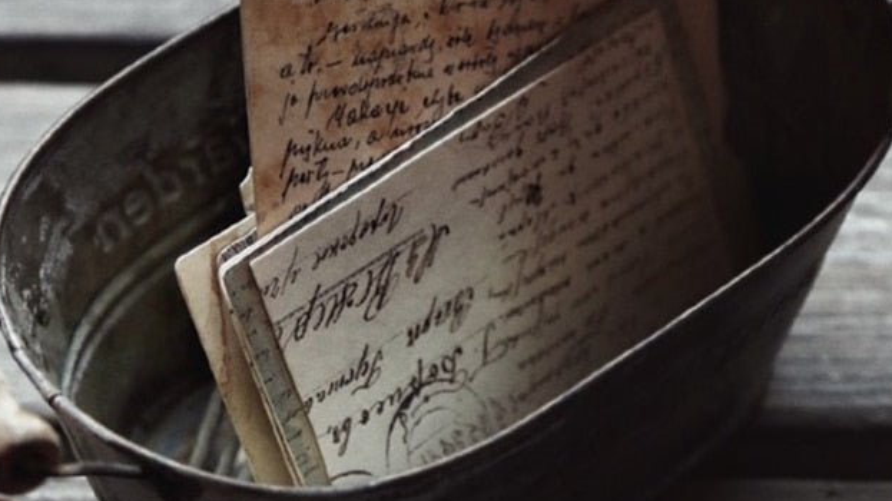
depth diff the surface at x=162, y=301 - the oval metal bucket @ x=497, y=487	9 cm
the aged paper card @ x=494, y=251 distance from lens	61 cm
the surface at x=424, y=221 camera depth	60 cm
